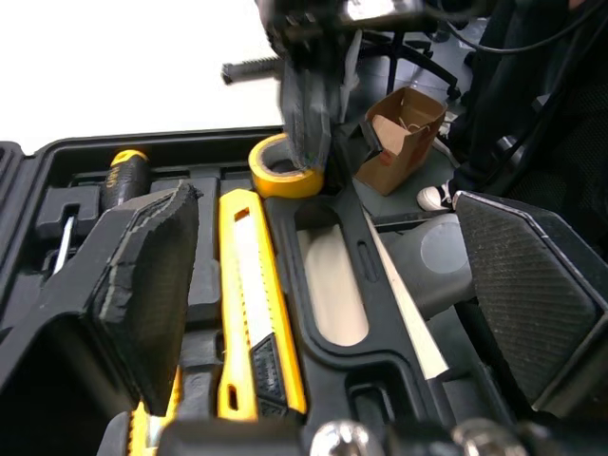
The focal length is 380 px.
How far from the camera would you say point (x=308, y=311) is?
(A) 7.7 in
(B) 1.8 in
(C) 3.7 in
A
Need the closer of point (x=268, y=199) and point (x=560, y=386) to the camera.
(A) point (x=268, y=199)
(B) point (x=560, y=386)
B
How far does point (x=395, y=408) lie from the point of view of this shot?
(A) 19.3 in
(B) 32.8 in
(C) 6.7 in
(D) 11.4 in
C
